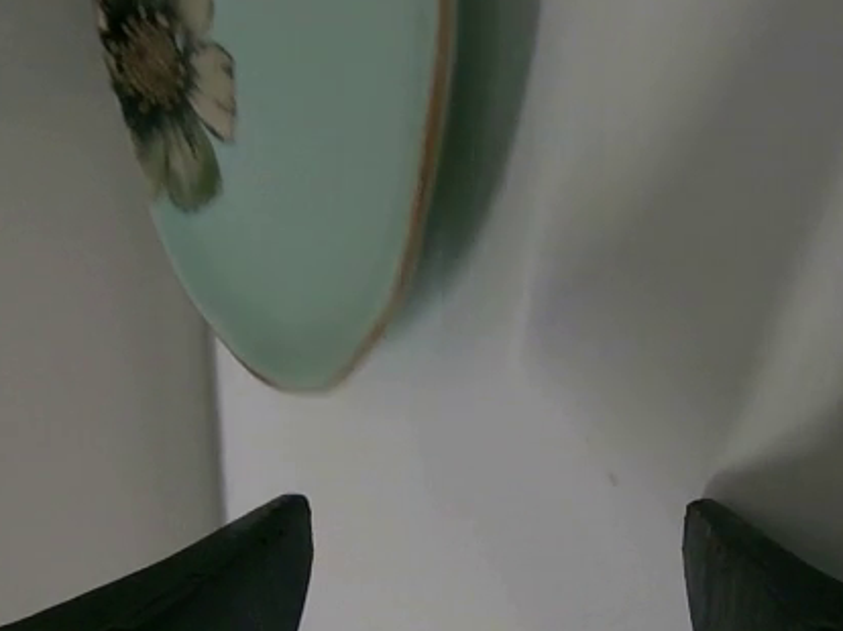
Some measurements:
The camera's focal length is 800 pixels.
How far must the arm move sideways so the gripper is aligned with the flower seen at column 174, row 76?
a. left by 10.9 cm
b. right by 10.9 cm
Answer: a
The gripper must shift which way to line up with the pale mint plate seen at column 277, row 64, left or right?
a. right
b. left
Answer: b
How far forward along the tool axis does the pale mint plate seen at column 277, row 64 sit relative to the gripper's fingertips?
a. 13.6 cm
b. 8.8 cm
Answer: a
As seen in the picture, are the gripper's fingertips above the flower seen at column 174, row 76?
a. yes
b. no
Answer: b
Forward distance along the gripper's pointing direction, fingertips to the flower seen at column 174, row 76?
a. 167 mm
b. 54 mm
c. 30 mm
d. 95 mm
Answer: a
